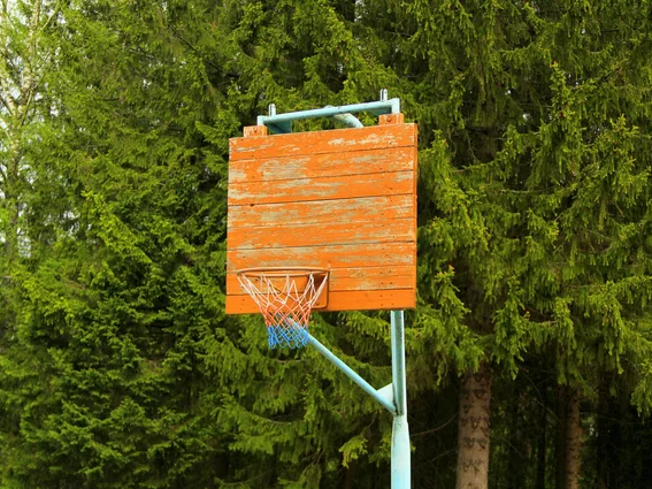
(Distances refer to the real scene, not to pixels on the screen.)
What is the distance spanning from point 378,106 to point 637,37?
5504mm

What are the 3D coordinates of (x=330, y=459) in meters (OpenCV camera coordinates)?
(0.06, 2.87, 12.15)

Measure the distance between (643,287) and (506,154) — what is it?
6.33ft

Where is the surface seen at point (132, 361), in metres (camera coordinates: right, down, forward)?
(-2.62, 1.59, 12.34)

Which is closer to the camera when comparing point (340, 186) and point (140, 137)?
point (340, 186)

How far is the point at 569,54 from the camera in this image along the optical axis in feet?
32.9

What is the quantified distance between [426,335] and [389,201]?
147 inches

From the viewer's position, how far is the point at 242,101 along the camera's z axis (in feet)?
40.7

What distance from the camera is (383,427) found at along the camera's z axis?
33.3 ft

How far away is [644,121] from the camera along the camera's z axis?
1044 cm

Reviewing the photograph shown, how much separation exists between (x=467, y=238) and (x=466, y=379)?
7.23 ft

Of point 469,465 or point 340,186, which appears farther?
point 469,465

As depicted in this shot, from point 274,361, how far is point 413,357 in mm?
1900

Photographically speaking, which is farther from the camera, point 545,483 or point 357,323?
point 545,483

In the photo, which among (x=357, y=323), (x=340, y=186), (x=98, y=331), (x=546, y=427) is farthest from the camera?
(x=546, y=427)

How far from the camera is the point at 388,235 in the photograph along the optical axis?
219 inches

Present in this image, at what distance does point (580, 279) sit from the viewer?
9590 mm

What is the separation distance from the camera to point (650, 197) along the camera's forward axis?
10.1 meters

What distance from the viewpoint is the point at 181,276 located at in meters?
12.5

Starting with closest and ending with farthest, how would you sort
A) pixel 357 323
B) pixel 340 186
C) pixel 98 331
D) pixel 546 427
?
1. pixel 340 186
2. pixel 357 323
3. pixel 98 331
4. pixel 546 427

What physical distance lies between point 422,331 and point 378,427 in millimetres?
1772

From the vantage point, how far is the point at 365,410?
9.80m

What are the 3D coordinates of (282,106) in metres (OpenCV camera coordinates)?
(-0.52, -1.63, 10.76)
